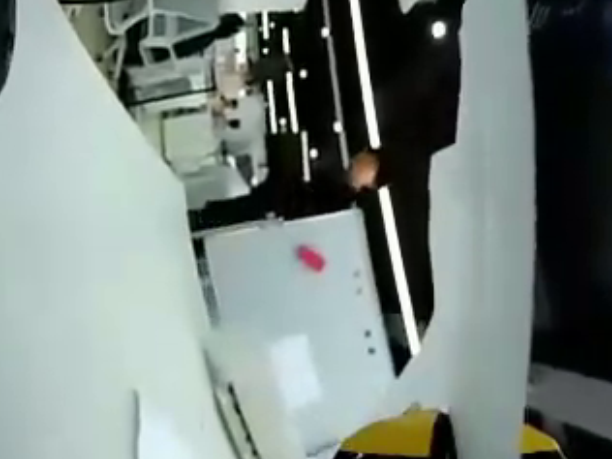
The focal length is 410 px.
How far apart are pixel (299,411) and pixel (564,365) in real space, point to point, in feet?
7.3 ft

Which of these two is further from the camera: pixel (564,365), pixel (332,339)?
Pixel (564,365)

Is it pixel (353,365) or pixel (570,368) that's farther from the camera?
Pixel (570,368)

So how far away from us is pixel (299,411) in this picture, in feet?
4.7 ft

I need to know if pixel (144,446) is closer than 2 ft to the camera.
Yes

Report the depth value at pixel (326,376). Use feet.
4.8 ft

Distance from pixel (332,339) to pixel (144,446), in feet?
4.0 ft

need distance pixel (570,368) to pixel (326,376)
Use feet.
7.0 ft

